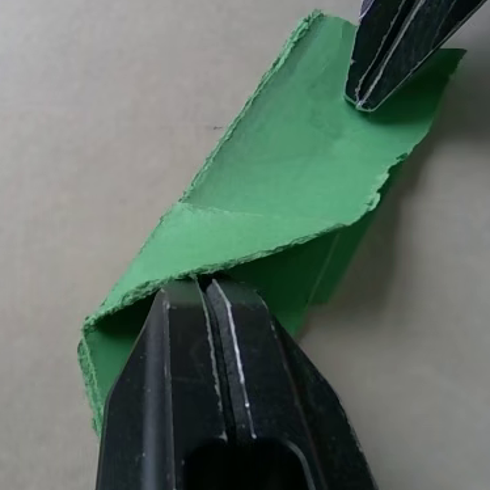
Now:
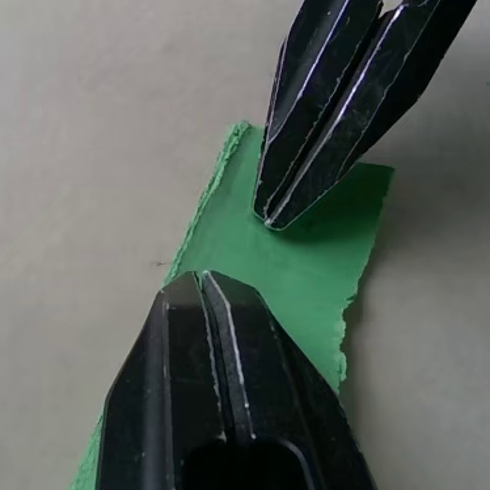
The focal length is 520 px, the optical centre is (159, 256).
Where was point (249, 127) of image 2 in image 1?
[320, 15]
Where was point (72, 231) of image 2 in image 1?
[139, 98]
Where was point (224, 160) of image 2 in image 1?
[292, 43]
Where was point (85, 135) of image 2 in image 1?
[161, 23]
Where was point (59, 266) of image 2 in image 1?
[124, 125]
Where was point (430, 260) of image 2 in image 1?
out of view
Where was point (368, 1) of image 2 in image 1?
out of view
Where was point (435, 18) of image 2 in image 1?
out of view
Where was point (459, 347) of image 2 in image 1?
out of view
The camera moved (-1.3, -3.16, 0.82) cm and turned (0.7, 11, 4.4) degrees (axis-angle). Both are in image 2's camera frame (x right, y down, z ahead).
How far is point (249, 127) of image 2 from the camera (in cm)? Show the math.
Match in image 1: (320, 15)
Lens distortion: small
Corrected for the turn = (320, 15) rotated by (-0.7, -11, -4.4) degrees = (197, 24)
Parallax in y = 24 - 127 = -103 px
Pixels from centre = 24 - 256 = -232 px
Depth = (focal length * move down - pixels from centre * move ahead) / parallax = (520 * (-3.16) - (-232) * 0.82) / (-103) = (-1643.2 - (-190.24)) / (-103) = -1452.96 / (-103) = 14.1 cm
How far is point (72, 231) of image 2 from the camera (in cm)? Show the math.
Match in image 1: (139, 98)
Lens distortion: small
Corrected for the turn = (139, 98) rotated by (-0.7, -11, -4.4) degrees = (25, 106)
Parallax in y = 106 - 231 = -125 px
Pixels from centre = 106 - 256 = -150 px
Depth = (focal length * move down - pixels from centre * move ahead) / parallax = (520 * (-3.16) - (-150) * 0.82) / (-125) = (-1643.2 - (-123)) / (-125) = -1520.2 / (-125) = 12.2 cm
